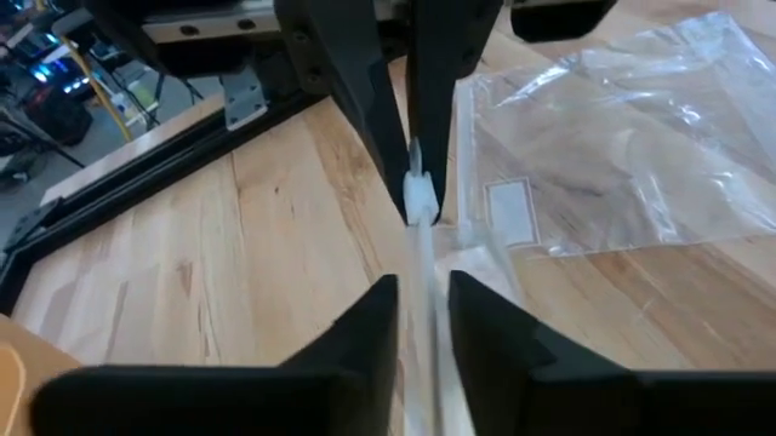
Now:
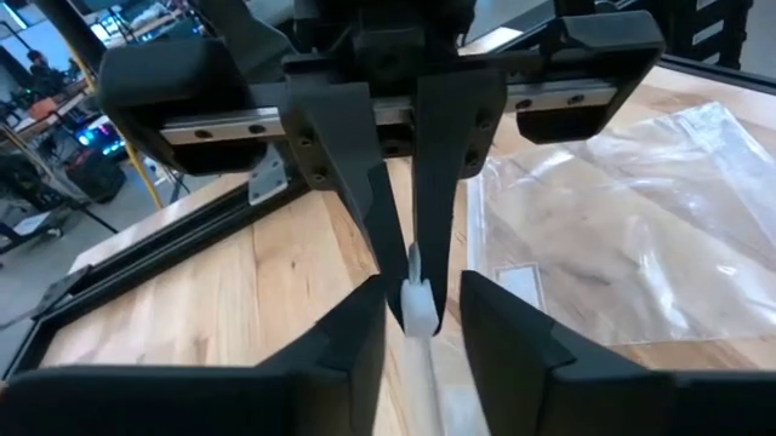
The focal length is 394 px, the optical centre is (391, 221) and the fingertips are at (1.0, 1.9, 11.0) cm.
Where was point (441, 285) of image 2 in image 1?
[441, 179]
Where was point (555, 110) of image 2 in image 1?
[552, 6]
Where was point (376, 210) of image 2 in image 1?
[377, 106]
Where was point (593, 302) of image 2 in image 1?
[584, 213]
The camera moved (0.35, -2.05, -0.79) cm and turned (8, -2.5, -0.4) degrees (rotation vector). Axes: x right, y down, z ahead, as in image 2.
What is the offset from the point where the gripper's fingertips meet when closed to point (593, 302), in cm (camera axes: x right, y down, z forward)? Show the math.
In image 1: (584, 213)
Lens distortion: small
With the camera's turn undone = (584, 213) rotated by (-8, 2.5, 0.4) degrees = (607, 270)
Shift in y = 270 - 302 = -32 px
Pixels from centre = 270 - 221 = 49 px
Depth = (focal length · move down - pixels from centre · move ahead) / shift = (394 · (-2.05) - 49 · (-0.79)) / (-32) = (-807.7 - (-38.71)) / (-32) = -768.99 / (-32) = 24.0 cm
Right of the camera = (x - centre x) · depth / focal length = (593 - 391) · 24.0 / 394 = 12.3 cm
Down from the camera = (y - centre y) · depth / focal length = (302 - 221) · 24.0 / 394 = 4.9 cm
From the fingertips = (right, down, depth) - fingertips = (12.3, 4.9, 24.0) - (1.0, 1.9, 11.0) = (11.3, 3.0, 13.0) cm
Would the fingertips close on that exact spot? no
